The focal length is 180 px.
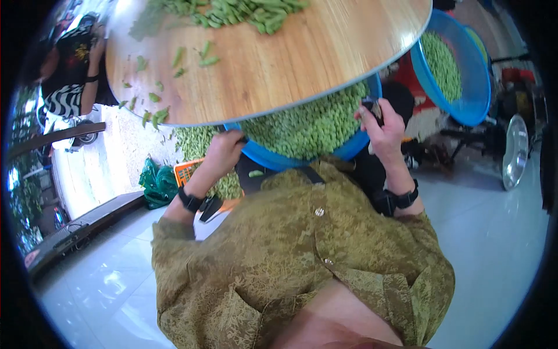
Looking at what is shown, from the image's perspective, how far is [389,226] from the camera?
0.218m

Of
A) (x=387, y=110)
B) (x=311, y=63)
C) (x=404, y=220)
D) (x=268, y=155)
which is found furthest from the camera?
(x=268, y=155)

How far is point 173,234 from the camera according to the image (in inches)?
11.65

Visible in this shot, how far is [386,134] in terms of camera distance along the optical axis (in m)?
0.245

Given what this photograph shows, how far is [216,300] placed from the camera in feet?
0.457

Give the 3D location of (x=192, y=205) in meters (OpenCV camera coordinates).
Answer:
(-0.182, 0.074, 0.324)

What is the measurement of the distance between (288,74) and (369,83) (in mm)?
255

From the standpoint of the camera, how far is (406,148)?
34.69 inches

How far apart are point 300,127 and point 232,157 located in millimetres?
202

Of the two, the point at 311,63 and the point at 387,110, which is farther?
the point at 311,63

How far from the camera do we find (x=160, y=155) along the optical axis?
124.5cm

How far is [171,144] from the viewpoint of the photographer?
1193 millimetres

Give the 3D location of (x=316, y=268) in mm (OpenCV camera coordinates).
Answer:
(34, 100, 157)

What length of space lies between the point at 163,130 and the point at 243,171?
1103mm

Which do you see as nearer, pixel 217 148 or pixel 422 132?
pixel 217 148

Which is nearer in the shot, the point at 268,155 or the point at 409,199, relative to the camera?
the point at 409,199

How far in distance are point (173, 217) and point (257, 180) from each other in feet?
0.882

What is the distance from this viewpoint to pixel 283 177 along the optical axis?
0.407 m

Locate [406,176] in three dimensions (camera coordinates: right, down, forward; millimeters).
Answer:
(237, 14, 280)

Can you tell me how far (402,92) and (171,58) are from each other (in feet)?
2.088

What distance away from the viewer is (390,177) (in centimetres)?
29.9

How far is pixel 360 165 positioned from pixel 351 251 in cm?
33.3

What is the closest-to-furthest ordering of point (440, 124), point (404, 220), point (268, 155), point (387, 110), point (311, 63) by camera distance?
point (387, 110), point (311, 63), point (404, 220), point (268, 155), point (440, 124)
